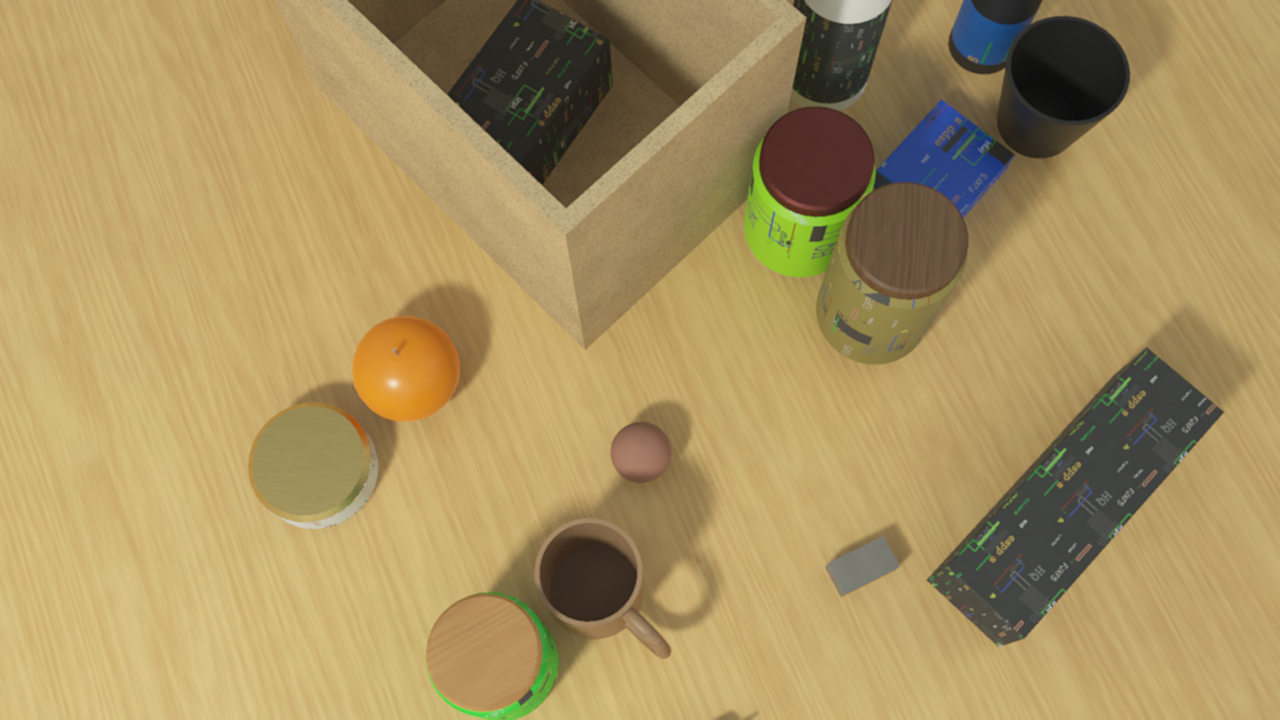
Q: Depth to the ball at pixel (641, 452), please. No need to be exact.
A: Approximately 35 inches.
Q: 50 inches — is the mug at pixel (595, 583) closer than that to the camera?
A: Yes.
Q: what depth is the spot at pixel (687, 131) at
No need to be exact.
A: Approximately 30 inches.
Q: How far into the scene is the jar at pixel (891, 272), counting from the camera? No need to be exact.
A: Approximately 32 inches.
